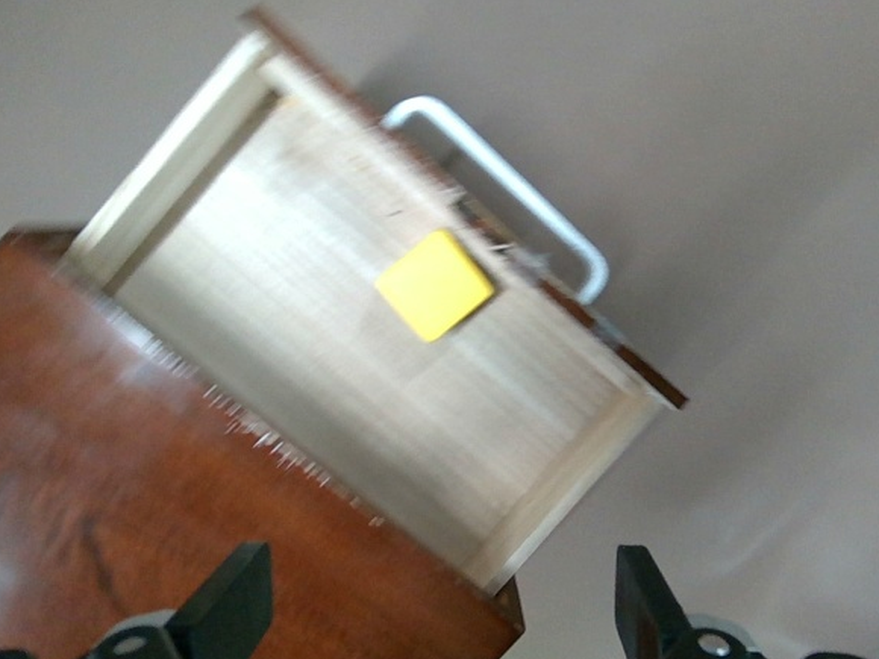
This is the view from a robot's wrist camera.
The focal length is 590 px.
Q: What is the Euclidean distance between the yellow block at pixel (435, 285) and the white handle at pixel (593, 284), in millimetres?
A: 123 mm
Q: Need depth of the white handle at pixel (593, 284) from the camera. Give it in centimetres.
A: 42.6 cm
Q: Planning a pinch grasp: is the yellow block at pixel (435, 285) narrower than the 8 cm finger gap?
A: yes
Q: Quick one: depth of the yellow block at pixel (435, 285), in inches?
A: 14.5 in
